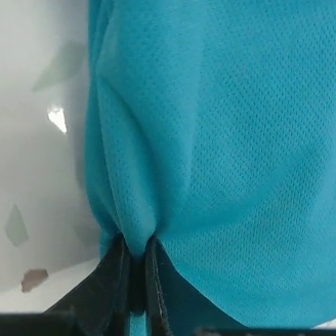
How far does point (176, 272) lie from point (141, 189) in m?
0.032

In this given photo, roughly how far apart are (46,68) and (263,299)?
13.8 centimetres

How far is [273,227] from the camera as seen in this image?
16.8 cm

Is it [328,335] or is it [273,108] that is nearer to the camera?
[328,335]

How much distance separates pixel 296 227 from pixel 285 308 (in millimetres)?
51

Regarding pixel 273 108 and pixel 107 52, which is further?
pixel 273 108

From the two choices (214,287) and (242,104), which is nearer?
(242,104)

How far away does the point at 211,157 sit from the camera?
14.0 cm

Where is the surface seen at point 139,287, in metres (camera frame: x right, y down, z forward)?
(-0.009, 0.038, 0.125)

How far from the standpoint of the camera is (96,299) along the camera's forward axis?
0.085 m

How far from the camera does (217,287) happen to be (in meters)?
0.166

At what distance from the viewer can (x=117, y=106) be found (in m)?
0.117

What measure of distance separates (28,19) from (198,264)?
0.104m

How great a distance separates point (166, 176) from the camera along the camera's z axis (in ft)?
0.426

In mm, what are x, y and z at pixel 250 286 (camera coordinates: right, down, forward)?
(36, 52, 175)

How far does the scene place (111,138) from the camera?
0.388 feet

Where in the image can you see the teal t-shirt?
[266,102]

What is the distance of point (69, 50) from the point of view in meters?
0.114
